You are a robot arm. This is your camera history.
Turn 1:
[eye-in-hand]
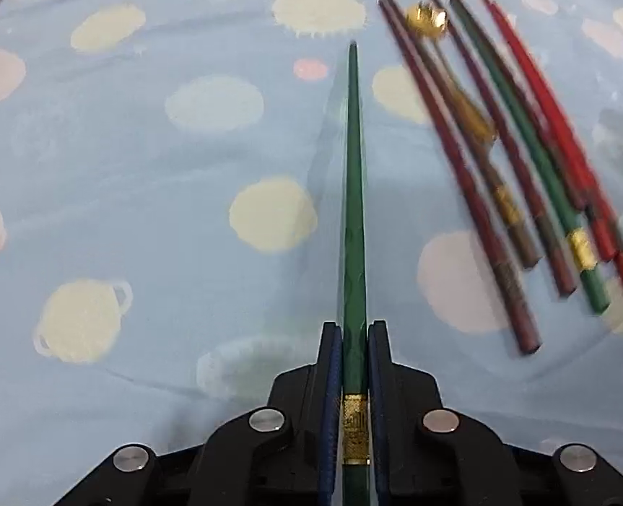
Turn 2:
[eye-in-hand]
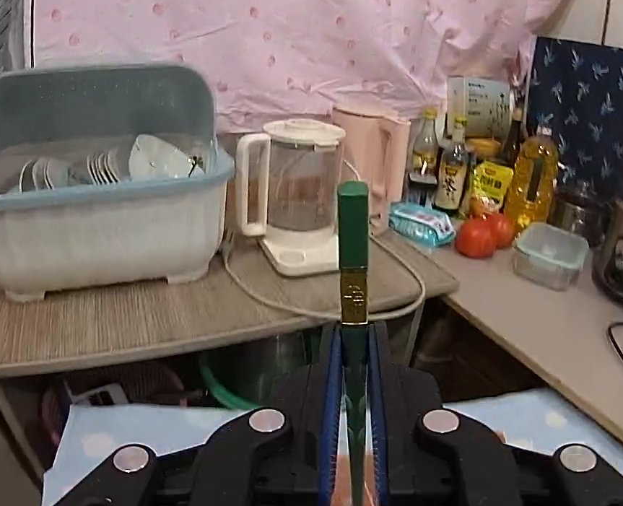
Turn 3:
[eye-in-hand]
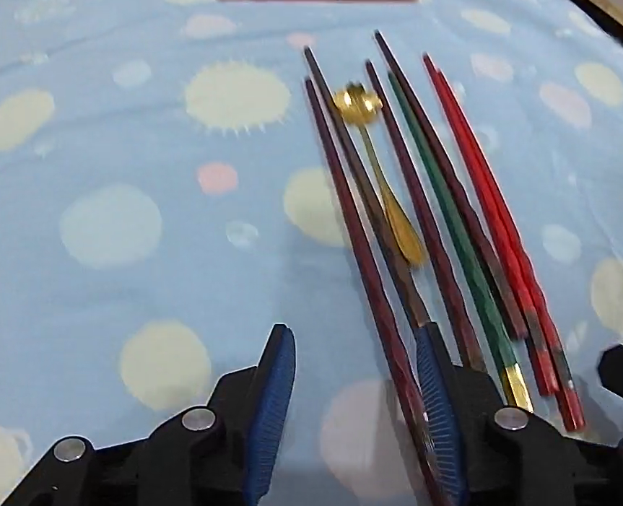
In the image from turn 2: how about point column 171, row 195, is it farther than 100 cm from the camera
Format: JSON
{"estimate": false}
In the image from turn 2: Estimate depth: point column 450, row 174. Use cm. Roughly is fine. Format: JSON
{"estimate_cm": 103}
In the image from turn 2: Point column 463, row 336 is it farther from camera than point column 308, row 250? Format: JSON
{"estimate": true}
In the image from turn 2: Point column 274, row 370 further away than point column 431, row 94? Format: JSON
{"estimate": false}
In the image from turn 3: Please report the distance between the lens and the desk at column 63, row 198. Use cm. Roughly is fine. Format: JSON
{"estimate_cm": 19}
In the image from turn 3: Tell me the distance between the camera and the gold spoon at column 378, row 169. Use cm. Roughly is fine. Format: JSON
{"estimate_cm": 22}
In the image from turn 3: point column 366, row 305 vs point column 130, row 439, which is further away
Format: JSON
{"estimate": "point column 366, row 305"}
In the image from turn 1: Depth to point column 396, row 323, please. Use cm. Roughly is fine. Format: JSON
{"estimate_cm": 16}
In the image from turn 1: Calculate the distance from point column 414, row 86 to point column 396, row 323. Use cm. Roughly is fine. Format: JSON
{"estimate_cm": 13}
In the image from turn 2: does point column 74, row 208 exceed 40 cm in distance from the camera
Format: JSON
{"estimate": true}
